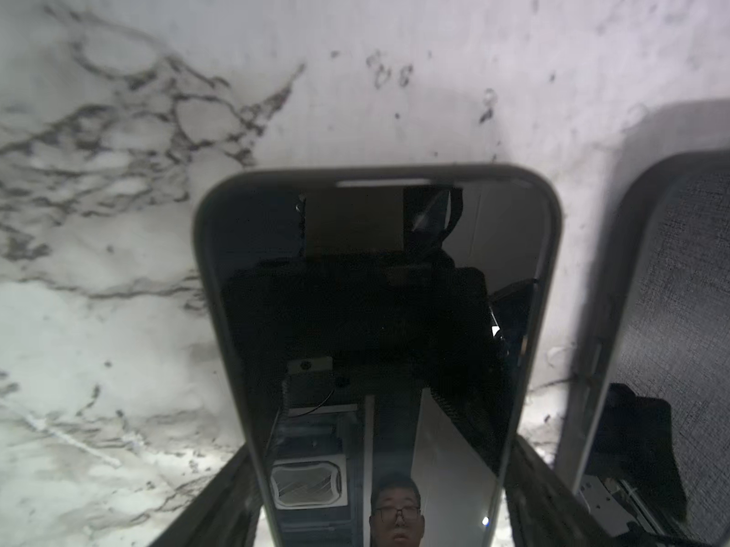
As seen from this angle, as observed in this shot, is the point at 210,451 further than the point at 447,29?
Yes

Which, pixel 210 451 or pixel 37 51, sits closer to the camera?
pixel 37 51

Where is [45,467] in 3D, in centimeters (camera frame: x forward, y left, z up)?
(9.8, 9.9, -5.7)

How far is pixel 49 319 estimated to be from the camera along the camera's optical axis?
0.081 m

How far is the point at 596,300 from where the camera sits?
0.279 feet

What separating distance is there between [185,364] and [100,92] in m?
0.063

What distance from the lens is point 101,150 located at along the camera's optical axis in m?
0.069

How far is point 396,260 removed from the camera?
75mm

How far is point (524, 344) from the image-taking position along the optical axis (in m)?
0.083

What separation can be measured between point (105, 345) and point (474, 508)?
0.124 meters

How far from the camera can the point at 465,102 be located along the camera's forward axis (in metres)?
0.068

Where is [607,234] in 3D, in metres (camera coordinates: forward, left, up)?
(0.079, -0.065, 0.010)

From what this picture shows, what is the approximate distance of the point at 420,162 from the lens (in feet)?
0.235

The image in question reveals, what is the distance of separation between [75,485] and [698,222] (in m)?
0.196

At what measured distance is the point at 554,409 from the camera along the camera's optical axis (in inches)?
3.91

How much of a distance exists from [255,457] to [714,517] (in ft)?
0.560

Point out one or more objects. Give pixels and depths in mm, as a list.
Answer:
- shiny black grey-rimmed phone (377,293): 77 mm
